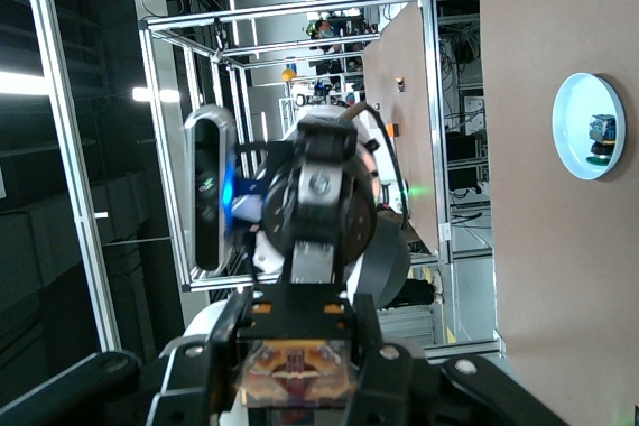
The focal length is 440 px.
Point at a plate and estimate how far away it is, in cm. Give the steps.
Pixel: (585, 96)
Edges: (589, 74), (589, 179)
Span in pixels = 179 − 74 = 105 px
Real span ≈ 17.8 cm
Distance = focal length × real span / span in pixels = 440 × 17.8 / 105 = 74.6 cm
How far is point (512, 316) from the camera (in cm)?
117.7
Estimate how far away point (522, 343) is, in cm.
112.7
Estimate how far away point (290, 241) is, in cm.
25.1
